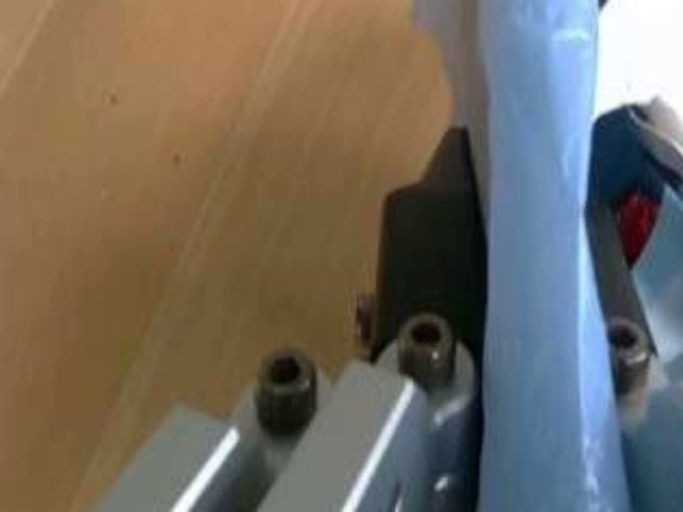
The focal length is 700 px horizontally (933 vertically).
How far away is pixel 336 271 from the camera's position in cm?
42.4

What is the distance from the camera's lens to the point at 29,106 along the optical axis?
447 mm

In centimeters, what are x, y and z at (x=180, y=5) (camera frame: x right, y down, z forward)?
(-10.5, -12.5, 46.7)

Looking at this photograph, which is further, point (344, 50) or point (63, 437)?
point (344, 50)

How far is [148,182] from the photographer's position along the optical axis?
0.436 meters

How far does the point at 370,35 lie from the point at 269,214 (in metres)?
0.116

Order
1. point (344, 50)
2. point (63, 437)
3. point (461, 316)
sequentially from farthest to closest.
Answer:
1. point (344, 50)
2. point (63, 437)
3. point (461, 316)

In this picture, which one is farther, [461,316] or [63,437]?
[63,437]

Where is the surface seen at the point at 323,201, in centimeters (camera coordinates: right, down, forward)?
(-1.0, -2.6, 43.5)

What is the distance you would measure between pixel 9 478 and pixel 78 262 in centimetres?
9.1

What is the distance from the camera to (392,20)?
1.533 ft

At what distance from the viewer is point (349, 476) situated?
0.073m

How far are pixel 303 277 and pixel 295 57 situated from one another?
113 mm

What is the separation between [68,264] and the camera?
1.388ft

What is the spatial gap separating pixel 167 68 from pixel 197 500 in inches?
15.89

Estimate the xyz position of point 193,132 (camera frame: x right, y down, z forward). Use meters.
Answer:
(-0.090, -0.058, 0.444)

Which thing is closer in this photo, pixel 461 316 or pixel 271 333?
pixel 461 316

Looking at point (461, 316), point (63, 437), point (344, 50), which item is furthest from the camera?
point (344, 50)

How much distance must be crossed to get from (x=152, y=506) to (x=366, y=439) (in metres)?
0.023

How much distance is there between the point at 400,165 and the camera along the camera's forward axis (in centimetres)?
44.2

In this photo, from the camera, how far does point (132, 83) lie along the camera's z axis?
45.2 centimetres

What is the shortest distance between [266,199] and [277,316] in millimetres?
55

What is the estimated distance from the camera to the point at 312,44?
0.462m
